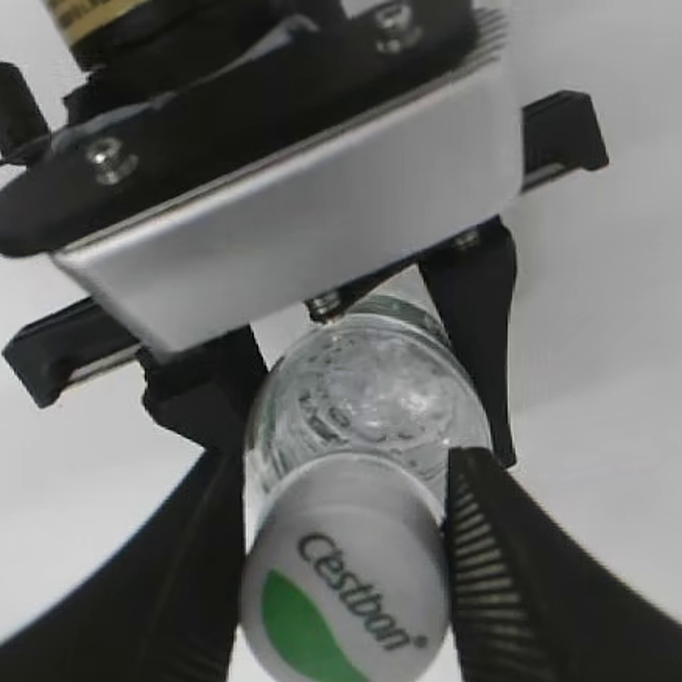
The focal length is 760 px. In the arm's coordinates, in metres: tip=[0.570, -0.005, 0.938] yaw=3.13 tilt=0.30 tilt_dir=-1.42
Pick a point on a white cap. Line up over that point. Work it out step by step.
White cap: pixel (344, 598)
Spot straight below the gripper: (348, 505)
Gap right in the picture ~ 0.000 m
Gap up in the picture ~ -0.008 m
Picture right, in the arm's axes = (cos(yaw), sin(yaw)) = (cos(3.13), sin(3.13)) = (-1.000, 0.012)
Picture up, in the arm's axes = (-sin(yaw), cos(yaw)) = (-0.012, -1.000)
Move = gap right * picture right + gap up * picture up = 0.000 * (-1.000, 0.012) + (-0.008) * (-0.012, -1.000) = (0.000, 0.008) m
New position = tip + move = (0.570, -0.005) + (0.000, 0.008) = (0.570, 0.003) m
Distance to move = sqrt(0.000**2 + 0.008**2) = 0.008 m
Lined up already (within 0.02 m)? 0.008 < 0.02, so yes
